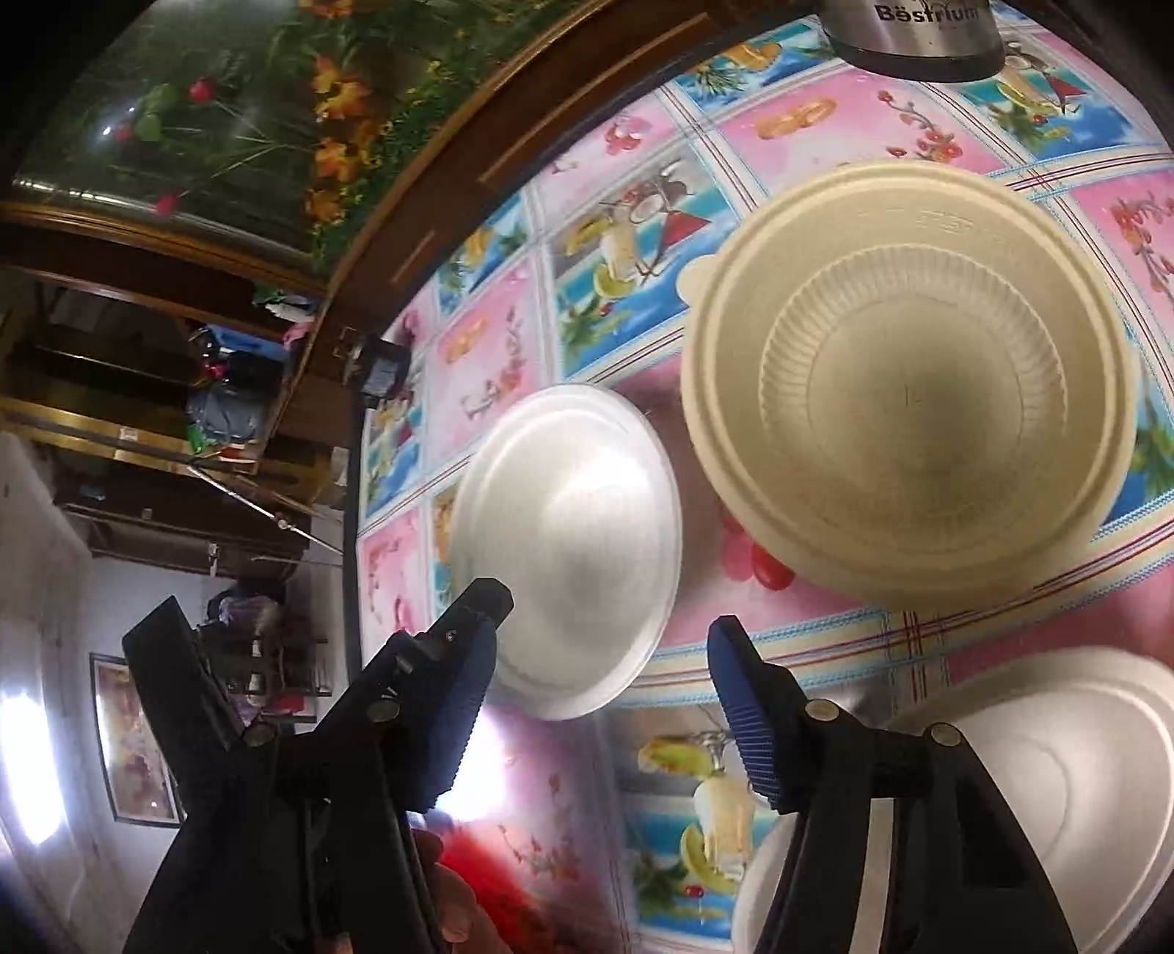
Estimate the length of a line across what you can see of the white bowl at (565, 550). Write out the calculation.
True size ~ 12.6 cm
Edge pixels: (565, 384), (565, 720)
Size in the image = 720 - 384 = 336 px
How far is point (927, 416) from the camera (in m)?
0.123
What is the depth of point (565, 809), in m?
0.197
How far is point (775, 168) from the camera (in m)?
0.171
